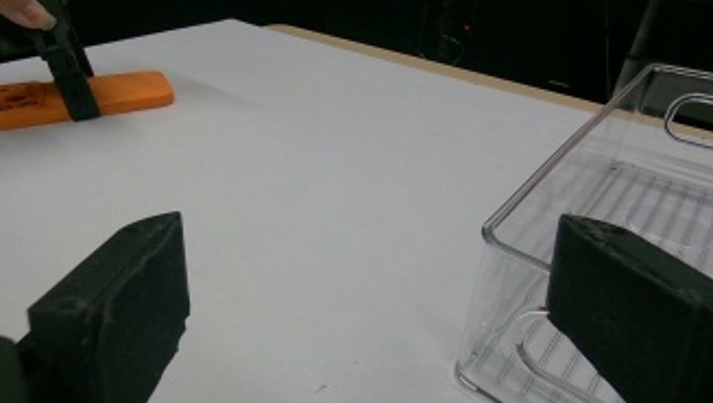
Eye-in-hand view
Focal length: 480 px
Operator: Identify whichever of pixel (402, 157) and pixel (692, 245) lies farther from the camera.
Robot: pixel (402, 157)
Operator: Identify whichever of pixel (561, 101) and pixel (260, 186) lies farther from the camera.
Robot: pixel (561, 101)
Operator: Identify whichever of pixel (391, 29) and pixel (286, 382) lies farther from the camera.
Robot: pixel (391, 29)
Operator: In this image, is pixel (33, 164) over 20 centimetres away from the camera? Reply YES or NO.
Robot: YES
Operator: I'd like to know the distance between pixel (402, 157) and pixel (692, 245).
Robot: approximately 18.5 centimetres
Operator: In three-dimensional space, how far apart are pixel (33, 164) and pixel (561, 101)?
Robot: approximately 50.0 centimetres
